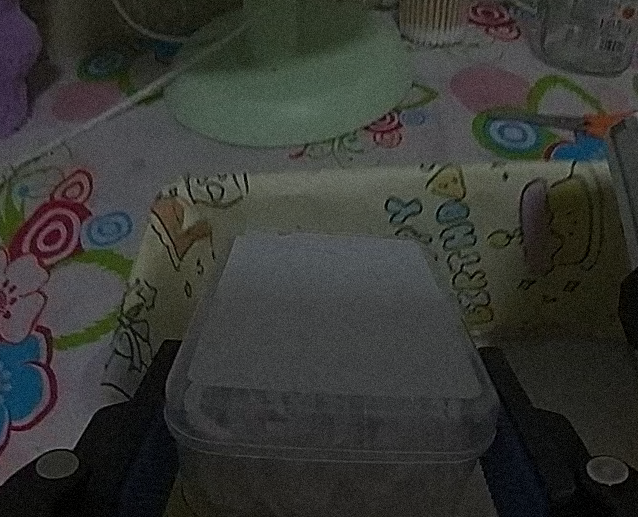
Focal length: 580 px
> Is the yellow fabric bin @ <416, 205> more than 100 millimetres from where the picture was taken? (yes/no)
Yes
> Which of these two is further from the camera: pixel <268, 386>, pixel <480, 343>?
Pixel <480, 343>
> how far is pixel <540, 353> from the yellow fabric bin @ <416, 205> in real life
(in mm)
Approx. 96 millimetres
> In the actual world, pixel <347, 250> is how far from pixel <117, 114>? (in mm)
Approx. 295 millimetres
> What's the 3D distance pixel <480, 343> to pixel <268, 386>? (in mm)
Approx. 150 millimetres
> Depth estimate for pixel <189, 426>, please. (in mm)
Approx. 90 millimetres
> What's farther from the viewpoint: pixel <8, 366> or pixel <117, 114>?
Pixel <117, 114>
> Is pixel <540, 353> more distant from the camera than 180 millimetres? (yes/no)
Yes
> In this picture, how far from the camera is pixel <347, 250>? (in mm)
Approx. 143 millimetres
